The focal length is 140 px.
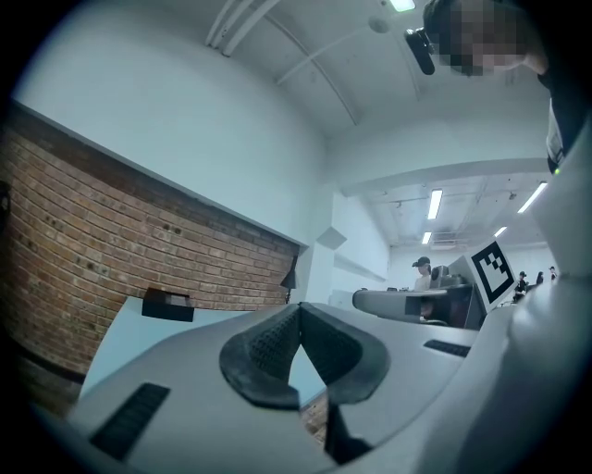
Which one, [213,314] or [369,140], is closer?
[213,314]

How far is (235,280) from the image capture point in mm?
951

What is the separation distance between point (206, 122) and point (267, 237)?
98.0cm

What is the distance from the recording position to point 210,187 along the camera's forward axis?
732 millimetres

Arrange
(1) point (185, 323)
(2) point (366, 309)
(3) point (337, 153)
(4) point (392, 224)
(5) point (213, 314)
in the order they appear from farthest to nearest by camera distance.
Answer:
(4) point (392, 224) > (3) point (337, 153) > (5) point (213, 314) > (1) point (185, 323) > (2) point (366, 309)

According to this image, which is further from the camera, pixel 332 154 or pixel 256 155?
pixel 332 154

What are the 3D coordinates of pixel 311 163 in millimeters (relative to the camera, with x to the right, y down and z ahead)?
(158, -818, 1504)

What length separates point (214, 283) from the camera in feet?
2.735

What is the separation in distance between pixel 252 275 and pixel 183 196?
29.12 inches

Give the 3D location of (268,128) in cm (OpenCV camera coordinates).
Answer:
(-25.7, -95.4, 106.8)

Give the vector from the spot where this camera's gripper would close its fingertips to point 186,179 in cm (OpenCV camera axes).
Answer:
(-62.1, -36.1, 51.8)

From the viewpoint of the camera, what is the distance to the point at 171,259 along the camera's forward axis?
25.80 inches

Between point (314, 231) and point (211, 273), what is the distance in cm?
97.0

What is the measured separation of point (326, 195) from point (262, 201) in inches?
29.03

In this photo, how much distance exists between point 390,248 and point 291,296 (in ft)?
16.869

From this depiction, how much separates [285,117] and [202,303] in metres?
1.827

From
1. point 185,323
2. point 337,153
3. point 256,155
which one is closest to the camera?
point 185,323

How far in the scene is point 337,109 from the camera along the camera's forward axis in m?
1.463

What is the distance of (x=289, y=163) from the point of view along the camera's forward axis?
4.089 feet

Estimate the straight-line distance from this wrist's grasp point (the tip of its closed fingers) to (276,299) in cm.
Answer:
124.2

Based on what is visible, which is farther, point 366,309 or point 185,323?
point 185,323

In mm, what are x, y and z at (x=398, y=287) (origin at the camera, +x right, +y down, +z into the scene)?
(3620, 1899, 4249)

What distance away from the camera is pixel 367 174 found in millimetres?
1339

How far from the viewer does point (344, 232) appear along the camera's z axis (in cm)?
149.0

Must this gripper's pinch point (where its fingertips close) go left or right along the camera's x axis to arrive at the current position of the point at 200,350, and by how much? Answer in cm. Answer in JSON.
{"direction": "left", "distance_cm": 4.6}

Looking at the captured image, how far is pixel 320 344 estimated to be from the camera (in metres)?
0.082

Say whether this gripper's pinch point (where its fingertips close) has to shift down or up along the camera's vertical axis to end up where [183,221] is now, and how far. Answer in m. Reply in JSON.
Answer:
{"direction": "up", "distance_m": 0.133}
